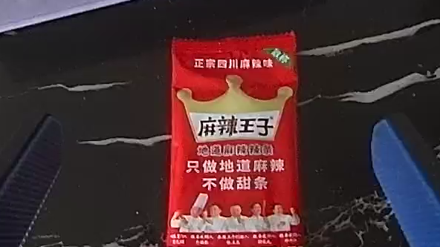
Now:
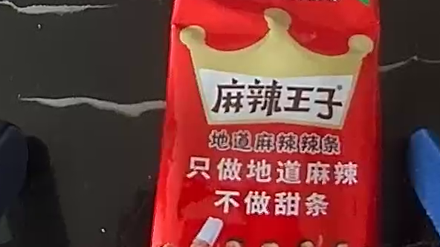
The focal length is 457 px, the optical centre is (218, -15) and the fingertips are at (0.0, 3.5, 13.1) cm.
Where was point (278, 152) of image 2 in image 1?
[237, 155]
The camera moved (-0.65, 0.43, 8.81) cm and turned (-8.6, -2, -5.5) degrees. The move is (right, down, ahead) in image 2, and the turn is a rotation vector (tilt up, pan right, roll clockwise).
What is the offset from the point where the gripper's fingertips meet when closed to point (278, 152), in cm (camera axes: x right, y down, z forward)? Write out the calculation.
Same point in image 1: (237, 155)
Lens distortion: too large to triangulate
Depth: about 10.3 cm
Right of the camera: about 1.4 cm
Down from the camera: about 4.0 cm
Offset = (right, down, depth) - fingertips = (1.4, 4.0, 10.3) - (0.0, 3.5, 13.1) = (1.4, 0.5, -2.8) cm
Between the fingers? maybe
